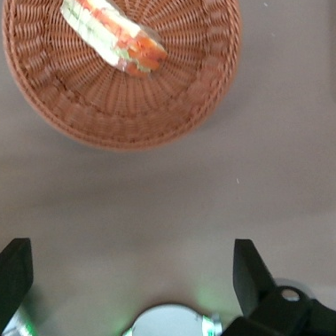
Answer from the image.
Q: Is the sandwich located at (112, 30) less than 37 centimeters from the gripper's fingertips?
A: Yes
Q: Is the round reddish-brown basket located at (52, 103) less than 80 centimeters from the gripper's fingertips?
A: Yes
